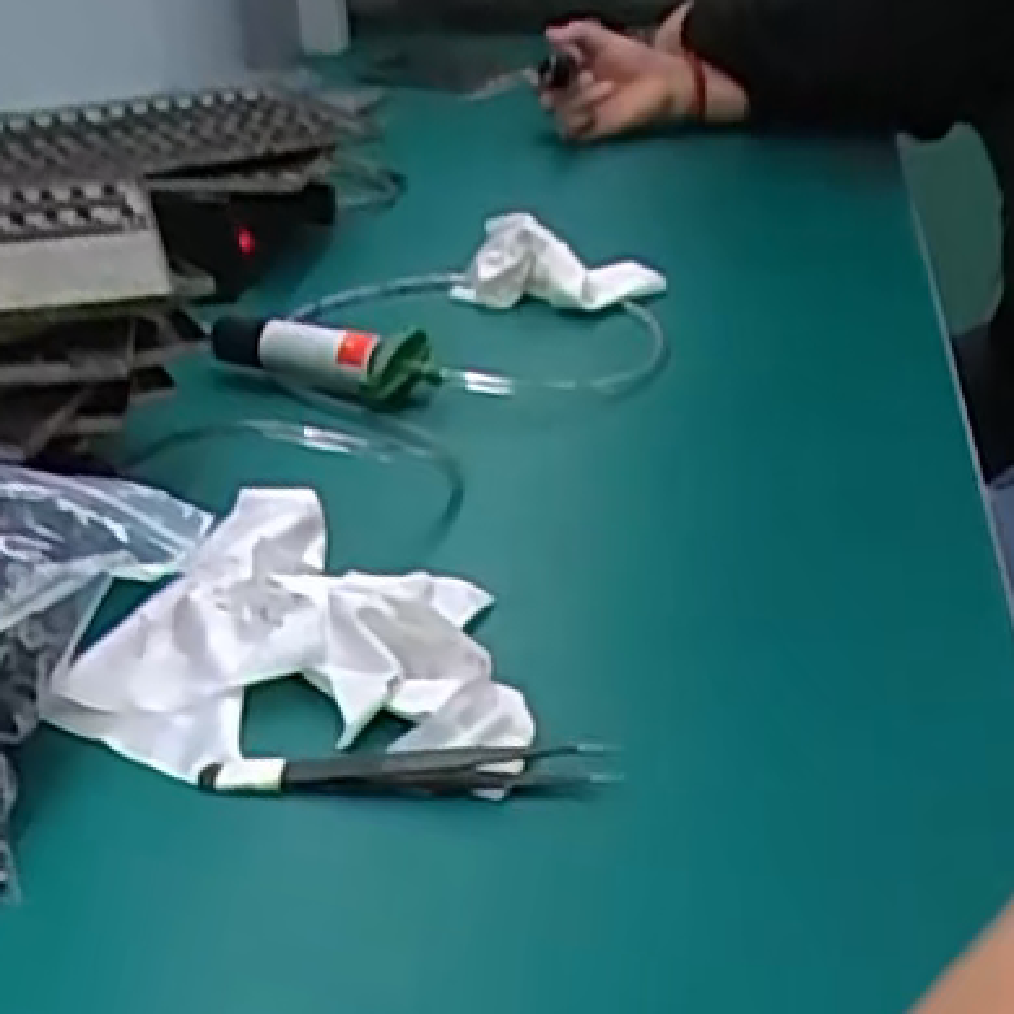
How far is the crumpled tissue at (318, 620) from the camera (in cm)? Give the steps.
Opposite edges: (53, 678), (491, 604)
Physical size ~ 15.6 cm
Size in pixels = sqrt((491 - 53)**2 + (678 - 604)**2) = 444 px
Focal length ~ 1520 px
Depth = focal length * physical size / size in pixels = 1520 * 15.6 / 444 = 53.4 cm
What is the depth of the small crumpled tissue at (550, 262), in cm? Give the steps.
Opposite edges: (451, 287), (665, 289)
Physical size ~ 12.1 cm
Size in pixels = sqrt((665 - 451)**2 + (289 - 287)**2) = 214 px
Depth = focal length * physical size / size in pixels = 1520 * 12.1 / 214 = 85.9 cm
